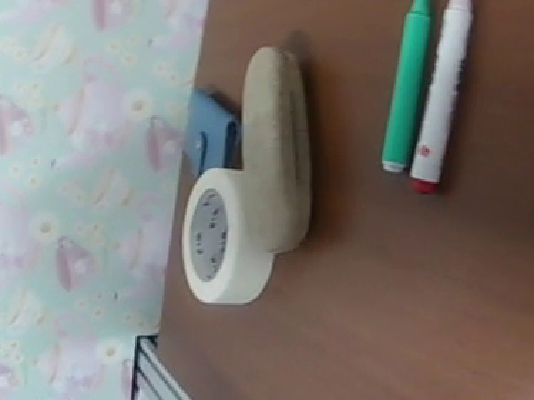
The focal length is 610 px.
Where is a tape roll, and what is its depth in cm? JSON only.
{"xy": [227, 266], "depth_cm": 48.1}
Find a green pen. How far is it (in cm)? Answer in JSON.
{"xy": [417, 23], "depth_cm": 35.2}
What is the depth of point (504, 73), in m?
0.309
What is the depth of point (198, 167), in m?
0.598
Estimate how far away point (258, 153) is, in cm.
45.3
